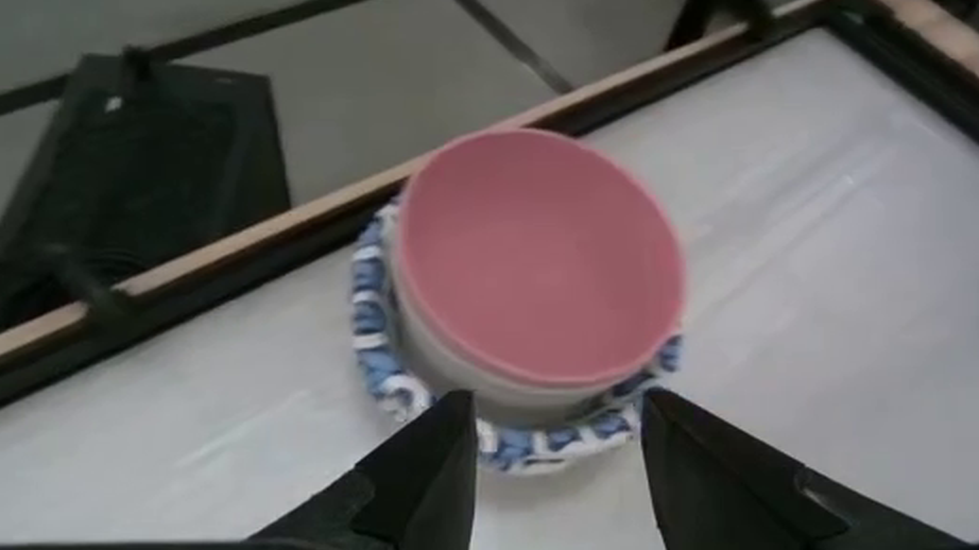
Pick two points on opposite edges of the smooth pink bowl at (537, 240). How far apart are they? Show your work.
Actual span ~ 14.5 cm
Edges: (397, 258), (681, 258)
Span in pixels = 681 - 397 = 284 px
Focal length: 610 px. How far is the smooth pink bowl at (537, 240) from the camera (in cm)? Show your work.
Depth = focal length * actual span / span in pixels = 610 * 14.5 / 284 = 31.1 cm
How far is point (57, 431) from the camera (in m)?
0.315
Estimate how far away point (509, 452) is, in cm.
29.0
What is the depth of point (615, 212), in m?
0.338
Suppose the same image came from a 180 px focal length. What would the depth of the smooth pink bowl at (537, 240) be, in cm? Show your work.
Depth = focal length * actual span / span in pixels = 180 * 14.5 / 284 = 9.2 cm
